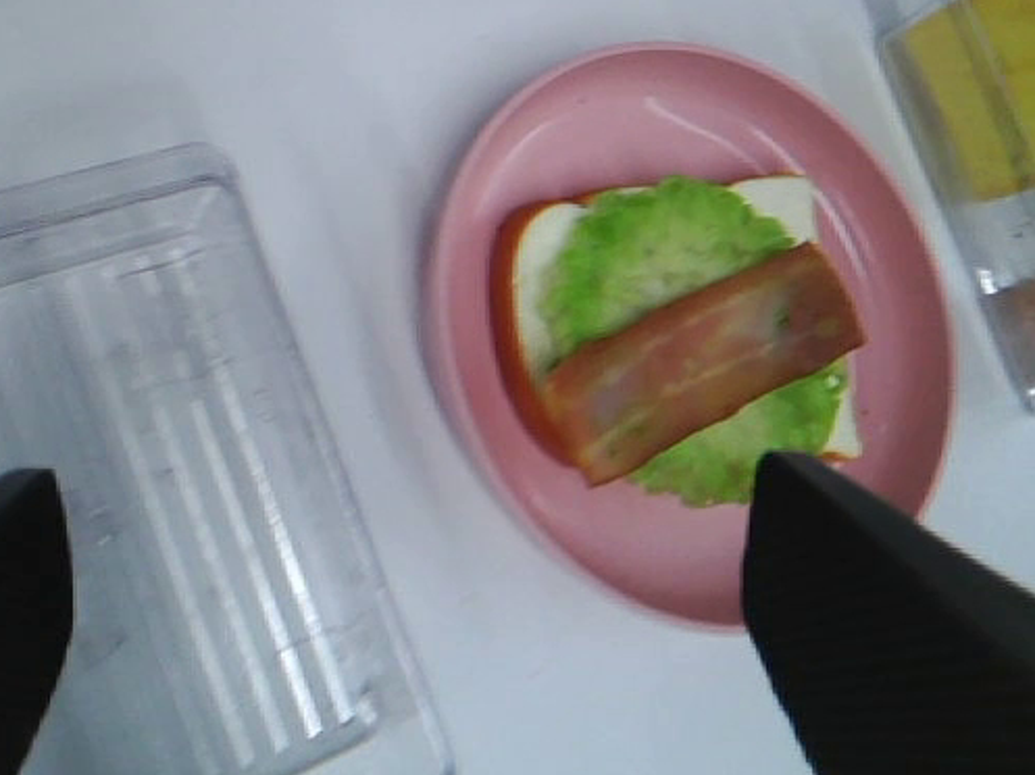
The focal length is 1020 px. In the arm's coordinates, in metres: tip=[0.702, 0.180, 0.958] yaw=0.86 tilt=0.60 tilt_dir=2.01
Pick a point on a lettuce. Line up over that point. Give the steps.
Lettuce: pixel (644, 246)
Going straight down, the gripper lands at: (196, 479)
Offset right in the image: about 0.150 m
Offset up in the image: about 0.082 m
Image right, in the arm's axes = (cos(yaw), sin(yaw)) = (cos(0.86), sin(0.86)) = (0.652, 0.758)
Image up, in the arm's axes = (-sin(yaw), cos(yaw)) = (-0.758, 0.652)
Move = offset right * image right + offset up * image up = 0.150 * (0.652, 0.758) + 0.082 * (-0.758, 0.652) = (0.036, 0.167) m
New position = tip + move = (0.702, 0.180) + (0.036, 0.167) = (0.738, 0.347) m
Length of the move = sqrt(0.036^2 + 0.167^2) = 0.171 m
Lined up to begin with (within 0.02 m)? 0.171 >= 0.02, so no
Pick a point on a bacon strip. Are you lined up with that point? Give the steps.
Bacon strip: pixel (652, 382)
Going straight down, the gripper lands at: (196, 479)
Offset right in the image: about 0.148 m
Offset up in the image: about 0.034 m
Image right, in the arm's axes = (cos(yaw), sin(yaw)) = (cos(0.86), sin(0.86)) = (0.652, 0.758)
Image up, in the arm's axes = (-sin(yaw), cos(yaw)) = (-0.758, 0.652)
Move = offset right * image right + offset up * image up = 0.148 * (0.652, 0.758) + 0.034 * (-0.758, 0.652) = (0.071, 0.134) m
New position = tip + move = (0.702, 0.180) + (0.071, 0.134) = (0.773, 0.314) m
Length of the move = sqrt(0.071^2 + 0.134^2) = 0.152 m
Lined up (within 0.02 m)? 0.152 >= 0.02, so no
